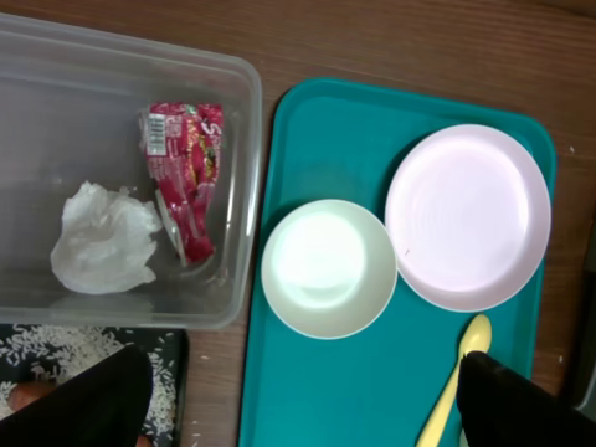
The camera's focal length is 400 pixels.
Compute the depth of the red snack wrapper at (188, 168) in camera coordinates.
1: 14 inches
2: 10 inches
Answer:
1: 14 inches
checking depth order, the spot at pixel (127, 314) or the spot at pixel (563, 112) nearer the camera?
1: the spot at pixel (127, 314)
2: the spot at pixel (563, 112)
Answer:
1: the spot at pixel (127, 314)
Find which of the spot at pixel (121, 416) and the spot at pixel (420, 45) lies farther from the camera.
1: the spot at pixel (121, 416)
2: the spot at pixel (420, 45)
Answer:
2: the spot at pixel (420, 45)
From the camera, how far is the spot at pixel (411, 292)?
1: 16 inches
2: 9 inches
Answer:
1: 16 inches
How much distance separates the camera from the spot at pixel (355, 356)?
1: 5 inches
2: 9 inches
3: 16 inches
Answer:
3: 16 inches
